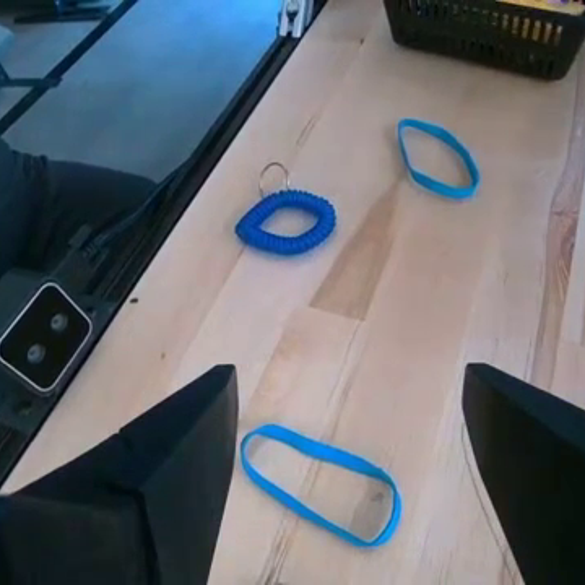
The blue coil near <298, 200> measures 6 cm across.
In this image, the depth of the blue coil near <298, 200> is roughly 32 cm.
